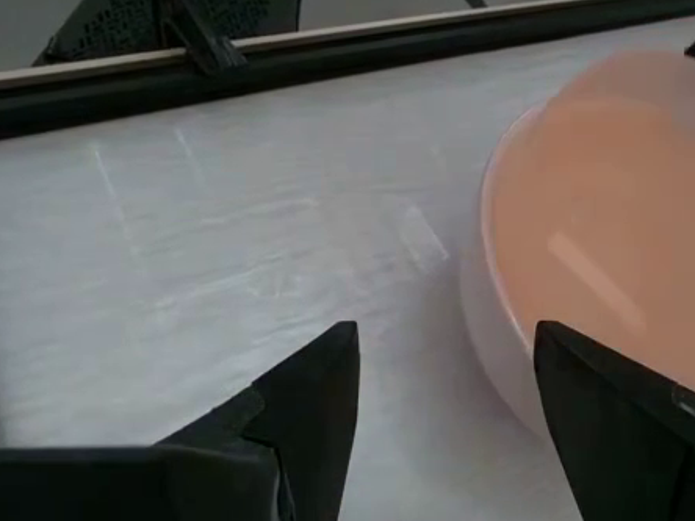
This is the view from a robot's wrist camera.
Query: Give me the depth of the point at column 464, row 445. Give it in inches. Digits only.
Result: 8.5
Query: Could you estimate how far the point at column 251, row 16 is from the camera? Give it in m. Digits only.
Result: 0.674
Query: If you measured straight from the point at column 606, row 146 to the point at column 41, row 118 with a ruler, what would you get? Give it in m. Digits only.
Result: 0.276
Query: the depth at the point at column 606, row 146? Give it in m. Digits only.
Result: 0.232
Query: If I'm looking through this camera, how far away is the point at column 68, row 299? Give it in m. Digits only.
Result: 0.217
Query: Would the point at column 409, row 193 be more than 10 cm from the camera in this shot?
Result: yes
